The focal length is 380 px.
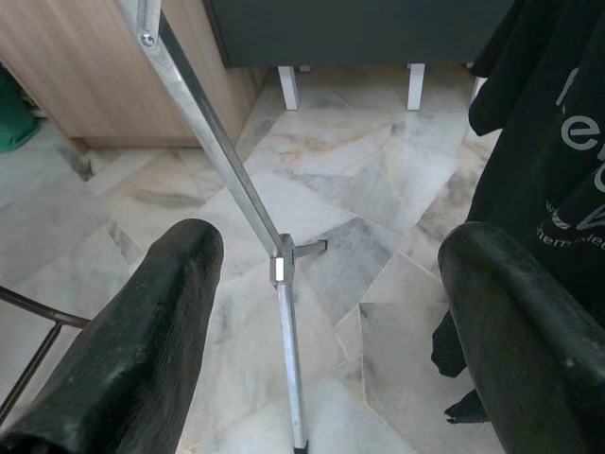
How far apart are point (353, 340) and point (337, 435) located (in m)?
0.182

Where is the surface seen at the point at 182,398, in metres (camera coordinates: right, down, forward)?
(-0.023, 0.032, 0.072)

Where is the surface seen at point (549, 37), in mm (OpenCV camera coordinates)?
(248, -194, 372)

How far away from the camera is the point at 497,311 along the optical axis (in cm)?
7.7

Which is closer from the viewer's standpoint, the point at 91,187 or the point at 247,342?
the point at 247,342

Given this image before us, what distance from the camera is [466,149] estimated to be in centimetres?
104.1

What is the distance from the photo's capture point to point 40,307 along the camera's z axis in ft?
2.407

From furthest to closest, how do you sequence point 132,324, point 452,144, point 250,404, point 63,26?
point 452,144, point 63,26, point 250,404, point 132,324

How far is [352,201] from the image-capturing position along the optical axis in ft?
3.284

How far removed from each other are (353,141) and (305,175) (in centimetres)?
18.7

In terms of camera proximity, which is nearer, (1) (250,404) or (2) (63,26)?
(1) (250,404)

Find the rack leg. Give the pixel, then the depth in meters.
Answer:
(235, 180), 0.358 meters

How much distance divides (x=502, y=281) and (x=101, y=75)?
1.132m

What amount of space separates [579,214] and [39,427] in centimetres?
38.7

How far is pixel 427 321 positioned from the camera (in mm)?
787

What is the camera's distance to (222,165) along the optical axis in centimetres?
33.6

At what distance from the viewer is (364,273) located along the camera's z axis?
873mm

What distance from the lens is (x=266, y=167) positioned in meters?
1.121
